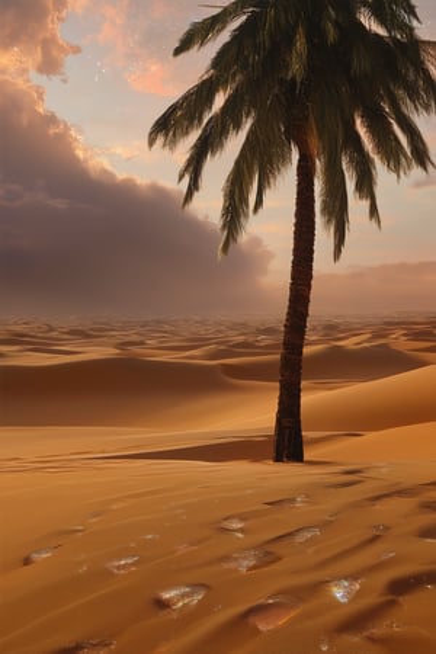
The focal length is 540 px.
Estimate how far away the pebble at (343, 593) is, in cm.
225.6
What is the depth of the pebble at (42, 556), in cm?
292.8
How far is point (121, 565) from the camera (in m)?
2.648
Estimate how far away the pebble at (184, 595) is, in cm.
227.0
